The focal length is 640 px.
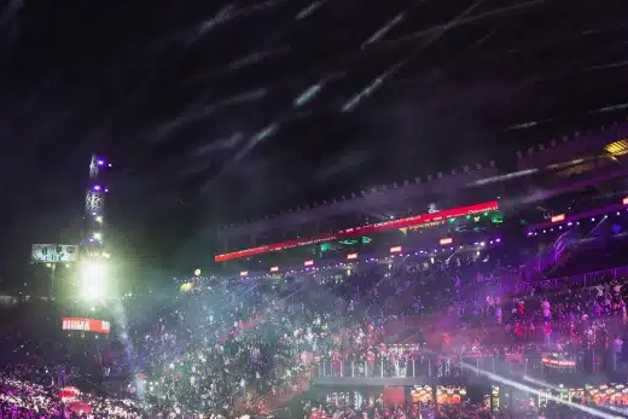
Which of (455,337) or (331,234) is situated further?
(331,234)

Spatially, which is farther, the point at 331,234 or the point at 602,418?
the point at 331,234

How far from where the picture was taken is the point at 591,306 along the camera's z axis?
16.9 metres

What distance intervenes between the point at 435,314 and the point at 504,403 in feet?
14.5

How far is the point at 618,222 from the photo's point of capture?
18.9 meters

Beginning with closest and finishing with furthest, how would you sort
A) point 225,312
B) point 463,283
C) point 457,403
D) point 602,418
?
1. point 602,418
2. point 457,403
3. point 463,283
4. point 225,312

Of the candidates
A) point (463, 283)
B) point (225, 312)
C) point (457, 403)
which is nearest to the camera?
point (457, 403)

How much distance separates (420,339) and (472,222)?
556cm

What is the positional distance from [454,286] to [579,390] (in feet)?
19.7

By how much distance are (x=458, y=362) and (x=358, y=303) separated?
561 centimetres

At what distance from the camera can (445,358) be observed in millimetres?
18402

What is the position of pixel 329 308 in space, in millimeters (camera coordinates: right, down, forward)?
(576, 3700, 23355)

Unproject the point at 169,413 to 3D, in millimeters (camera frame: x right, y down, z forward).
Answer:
(-3835, 5453, 16607)

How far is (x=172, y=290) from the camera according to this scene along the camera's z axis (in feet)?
96.8

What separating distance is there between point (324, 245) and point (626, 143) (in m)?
12.1

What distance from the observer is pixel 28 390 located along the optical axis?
1436 cm

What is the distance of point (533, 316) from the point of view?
58.6ft

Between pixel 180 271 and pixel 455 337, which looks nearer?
pixel 455 337

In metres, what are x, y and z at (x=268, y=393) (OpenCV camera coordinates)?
(-1.43, 5.85, 19.80)

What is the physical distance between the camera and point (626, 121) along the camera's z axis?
74.8 ft

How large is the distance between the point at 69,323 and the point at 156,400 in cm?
827

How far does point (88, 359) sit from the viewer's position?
66.7 ft

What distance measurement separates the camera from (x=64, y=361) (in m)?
18.5
